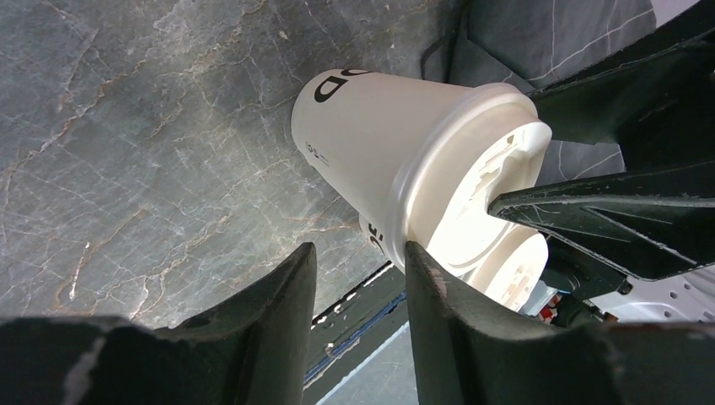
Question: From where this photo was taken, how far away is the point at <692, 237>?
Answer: about 14.4 cm

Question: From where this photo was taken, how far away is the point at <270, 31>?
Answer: about 18.4 cm

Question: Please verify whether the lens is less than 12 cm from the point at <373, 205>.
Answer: no

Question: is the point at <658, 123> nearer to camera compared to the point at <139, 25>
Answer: no

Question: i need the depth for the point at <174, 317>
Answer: about 22.6 cm

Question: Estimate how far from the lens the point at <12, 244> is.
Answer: about 15.5 cm

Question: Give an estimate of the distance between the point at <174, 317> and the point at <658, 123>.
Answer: about 28.7 cm

